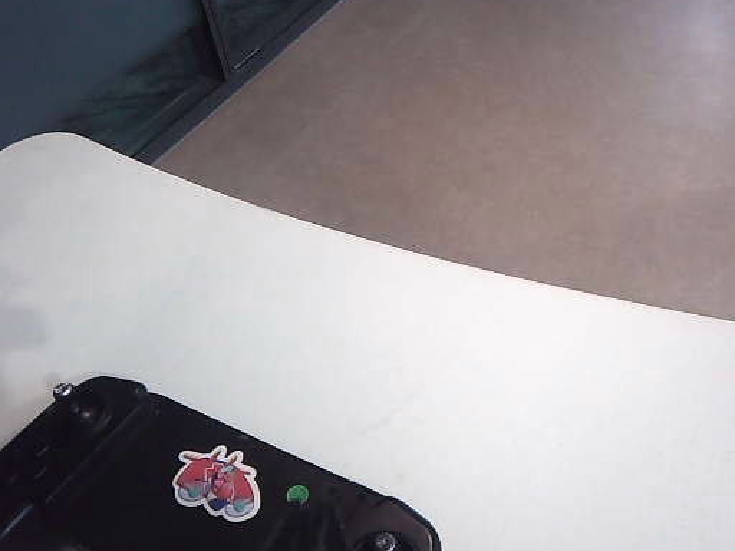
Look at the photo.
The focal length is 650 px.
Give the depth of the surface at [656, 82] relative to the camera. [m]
about 1.77 meters

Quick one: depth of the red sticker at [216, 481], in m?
about 0.31 meters

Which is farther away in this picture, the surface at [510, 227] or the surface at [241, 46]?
the surface at [241, 46]

